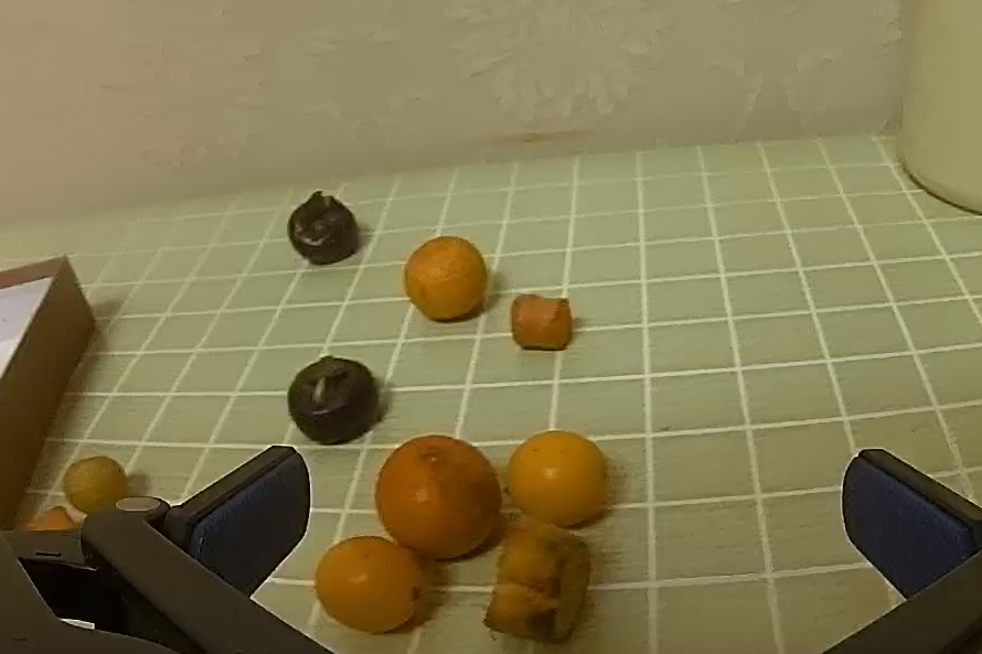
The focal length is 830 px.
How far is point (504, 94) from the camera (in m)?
0.527
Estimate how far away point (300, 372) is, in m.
0.334
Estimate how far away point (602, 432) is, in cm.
31.4
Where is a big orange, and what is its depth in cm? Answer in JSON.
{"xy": [438, 496], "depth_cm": 25.5}
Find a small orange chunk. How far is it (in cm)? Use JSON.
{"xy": [543, 320], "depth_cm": 35.1}
